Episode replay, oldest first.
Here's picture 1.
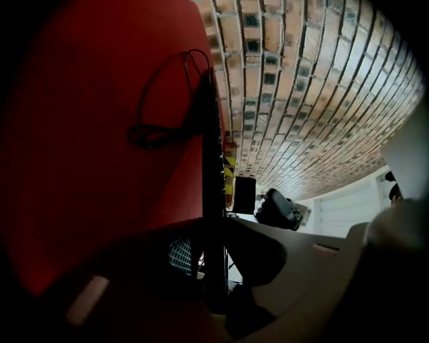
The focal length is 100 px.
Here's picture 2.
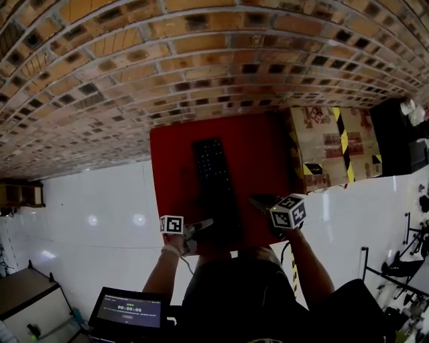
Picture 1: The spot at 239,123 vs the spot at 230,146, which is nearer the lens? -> The spot at 239,123 is nearer.
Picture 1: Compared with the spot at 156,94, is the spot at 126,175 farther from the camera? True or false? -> False
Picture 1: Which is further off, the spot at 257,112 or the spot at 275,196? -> The spot at 257,112 sits farther back.
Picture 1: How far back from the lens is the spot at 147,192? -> Close to 3.8 inches.
